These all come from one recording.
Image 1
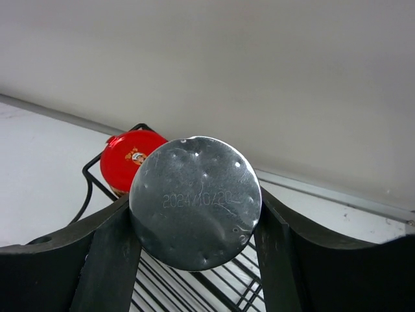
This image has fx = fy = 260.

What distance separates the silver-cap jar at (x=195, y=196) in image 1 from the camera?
0.10 m

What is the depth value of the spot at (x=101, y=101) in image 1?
0.53 m

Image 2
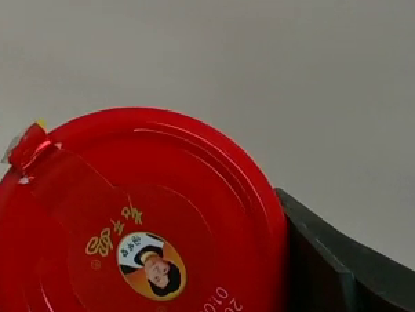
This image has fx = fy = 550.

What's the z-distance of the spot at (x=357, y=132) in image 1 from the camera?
0.39 m

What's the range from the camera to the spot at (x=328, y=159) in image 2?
0.43 m

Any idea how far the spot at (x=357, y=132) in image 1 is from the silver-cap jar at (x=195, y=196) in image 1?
0.38 m

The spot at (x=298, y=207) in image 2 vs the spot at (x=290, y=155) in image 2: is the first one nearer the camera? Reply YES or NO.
YES

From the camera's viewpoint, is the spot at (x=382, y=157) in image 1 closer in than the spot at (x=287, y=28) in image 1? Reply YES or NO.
NO

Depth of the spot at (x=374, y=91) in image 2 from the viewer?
0.38 m

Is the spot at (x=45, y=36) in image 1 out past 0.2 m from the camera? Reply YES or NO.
YES

